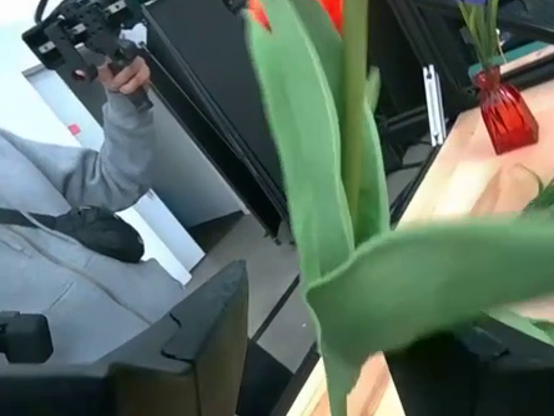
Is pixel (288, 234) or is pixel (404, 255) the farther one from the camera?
Pixel (288, 234).
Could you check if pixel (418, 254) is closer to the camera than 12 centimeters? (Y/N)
Y.
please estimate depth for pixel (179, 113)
271.0 centimeters.
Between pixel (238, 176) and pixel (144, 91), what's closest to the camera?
Pixel (144, 91).
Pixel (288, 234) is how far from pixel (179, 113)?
115.3 centimeters.
